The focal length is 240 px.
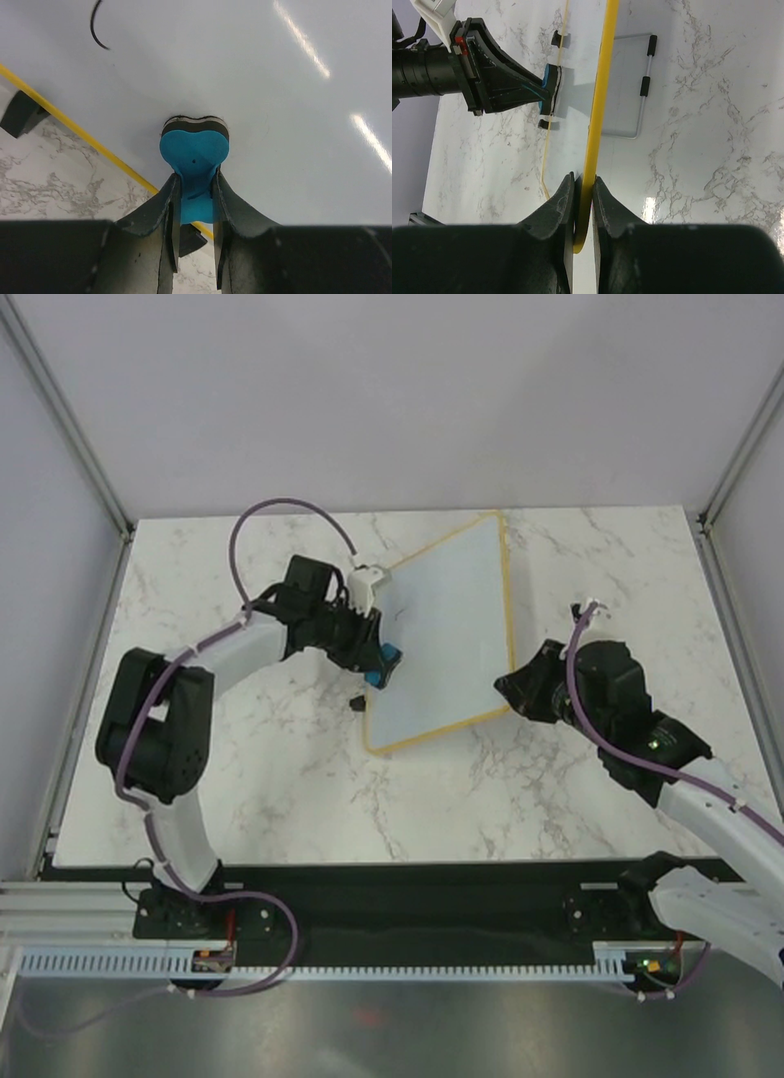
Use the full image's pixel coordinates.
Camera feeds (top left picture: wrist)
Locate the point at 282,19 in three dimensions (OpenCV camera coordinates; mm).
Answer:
(43, -66, 123)

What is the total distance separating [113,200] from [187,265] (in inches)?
3.71

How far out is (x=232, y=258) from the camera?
7.2cm

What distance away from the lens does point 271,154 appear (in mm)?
154

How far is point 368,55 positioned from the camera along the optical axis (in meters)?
0.126

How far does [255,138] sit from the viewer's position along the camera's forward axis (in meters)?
0.150

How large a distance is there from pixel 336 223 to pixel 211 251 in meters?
0.114

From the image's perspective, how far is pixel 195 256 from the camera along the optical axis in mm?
225

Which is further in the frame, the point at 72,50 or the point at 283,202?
the point at 283,202

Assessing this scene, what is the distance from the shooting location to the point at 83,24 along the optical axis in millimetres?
126

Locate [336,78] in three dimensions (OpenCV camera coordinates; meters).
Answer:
(0.076, -0.039, 0.132)

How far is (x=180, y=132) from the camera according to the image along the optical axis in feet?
0.410

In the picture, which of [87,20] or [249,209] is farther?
[87,20]

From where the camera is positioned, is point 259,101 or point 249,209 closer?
point 249,209

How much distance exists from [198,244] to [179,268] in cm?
4.3

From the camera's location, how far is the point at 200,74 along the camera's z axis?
0.444 ft

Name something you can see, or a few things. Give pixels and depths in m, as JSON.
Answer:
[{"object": "blue eraser", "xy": [195, 147], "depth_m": 0.128}, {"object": "short dark curved stroke", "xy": [92, 26], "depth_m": 0.126}]

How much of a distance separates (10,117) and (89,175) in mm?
66
